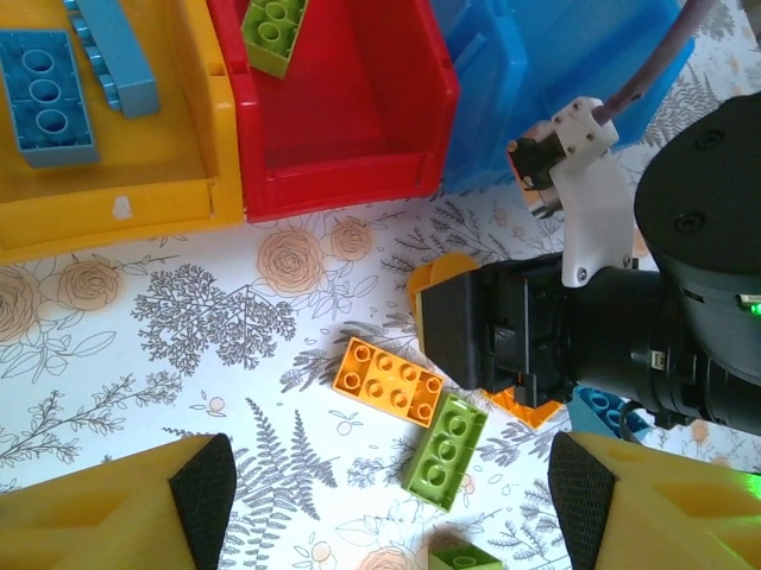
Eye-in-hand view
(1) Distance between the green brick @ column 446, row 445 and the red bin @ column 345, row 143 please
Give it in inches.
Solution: Around 8.1in.
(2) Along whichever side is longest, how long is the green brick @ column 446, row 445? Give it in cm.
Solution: Roughly 6.4cm.
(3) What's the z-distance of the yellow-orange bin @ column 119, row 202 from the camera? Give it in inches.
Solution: Close to 8.3in.
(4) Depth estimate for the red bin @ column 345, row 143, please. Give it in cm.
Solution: The red bin @ column 345, row 143 sits about 30.5cm away.
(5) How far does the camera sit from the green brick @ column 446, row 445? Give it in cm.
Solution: It's roughly 28.6cm from the lens.
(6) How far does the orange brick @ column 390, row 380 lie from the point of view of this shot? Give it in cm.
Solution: It's 26.8cm away.
